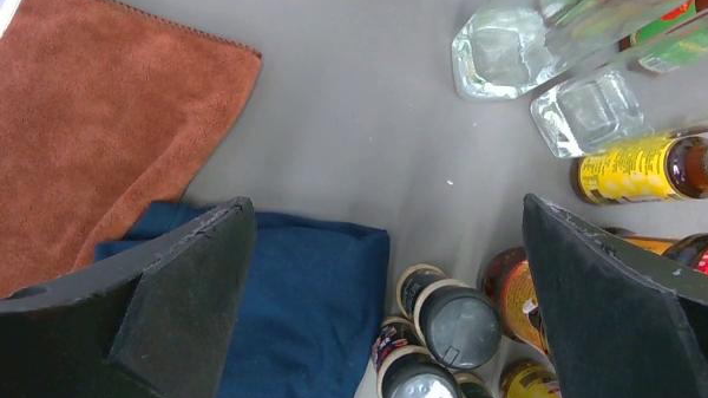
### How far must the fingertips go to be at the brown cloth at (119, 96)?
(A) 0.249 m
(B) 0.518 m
A

